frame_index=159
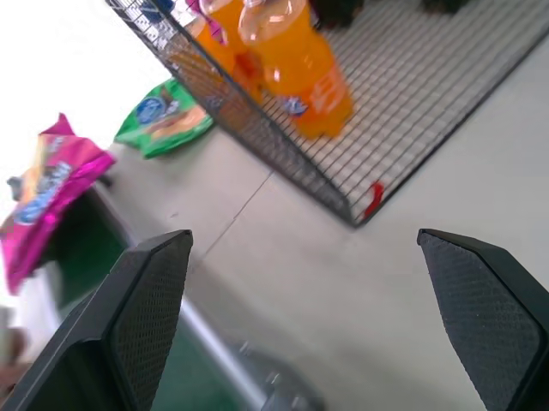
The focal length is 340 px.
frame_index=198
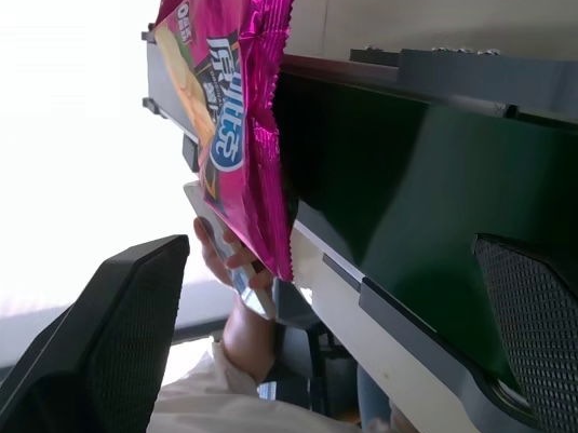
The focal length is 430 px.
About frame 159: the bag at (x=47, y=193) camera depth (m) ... 0.388
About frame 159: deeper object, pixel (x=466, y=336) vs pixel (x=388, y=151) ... pixel (x=388, y=151)
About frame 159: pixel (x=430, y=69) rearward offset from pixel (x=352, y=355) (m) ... 0.095
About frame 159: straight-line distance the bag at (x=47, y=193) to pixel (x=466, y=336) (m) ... 0.440
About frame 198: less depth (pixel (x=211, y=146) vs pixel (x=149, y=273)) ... pixel (x=149, y=273)
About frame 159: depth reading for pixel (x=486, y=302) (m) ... 0.071
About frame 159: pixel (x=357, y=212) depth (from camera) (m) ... 0.271
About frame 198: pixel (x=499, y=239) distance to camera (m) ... 0.095
